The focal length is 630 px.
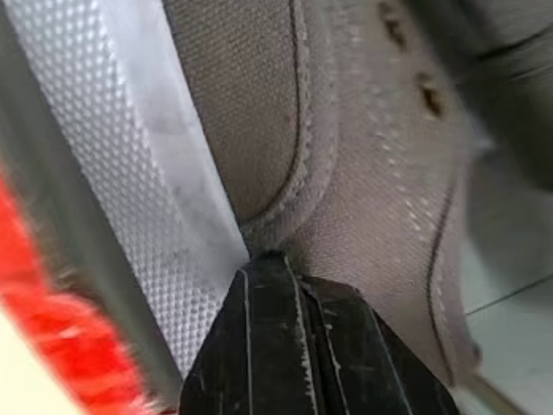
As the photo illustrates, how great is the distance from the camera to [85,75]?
83mm

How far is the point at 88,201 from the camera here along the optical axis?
0.09 meters

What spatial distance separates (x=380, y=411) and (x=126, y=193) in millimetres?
48

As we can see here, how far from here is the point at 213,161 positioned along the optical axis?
0.09 metres

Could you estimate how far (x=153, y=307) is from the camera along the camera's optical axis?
0.327 ft

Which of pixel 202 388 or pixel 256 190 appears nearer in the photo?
pixel 202 388

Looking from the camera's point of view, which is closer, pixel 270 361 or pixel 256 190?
pixel 270 361

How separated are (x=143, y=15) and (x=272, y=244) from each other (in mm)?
40

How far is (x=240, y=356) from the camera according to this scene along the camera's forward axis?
0.231 ft

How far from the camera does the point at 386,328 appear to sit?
7.9 cm

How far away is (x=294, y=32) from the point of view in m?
0.10

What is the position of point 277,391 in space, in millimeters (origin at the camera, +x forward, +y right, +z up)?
(65, 0, -19)

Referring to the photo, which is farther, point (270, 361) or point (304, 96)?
point (304, 96)

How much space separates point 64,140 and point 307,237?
0.04 meters

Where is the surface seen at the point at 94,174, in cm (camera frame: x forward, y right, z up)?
(8.9, -2.6, 0.5)

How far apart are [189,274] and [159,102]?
0.03 meters

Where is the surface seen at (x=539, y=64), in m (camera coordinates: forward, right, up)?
(0.111, 0.045, 0.024)

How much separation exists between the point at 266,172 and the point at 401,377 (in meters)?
0.04

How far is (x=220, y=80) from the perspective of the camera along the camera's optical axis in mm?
94

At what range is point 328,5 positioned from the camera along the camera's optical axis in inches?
3.94
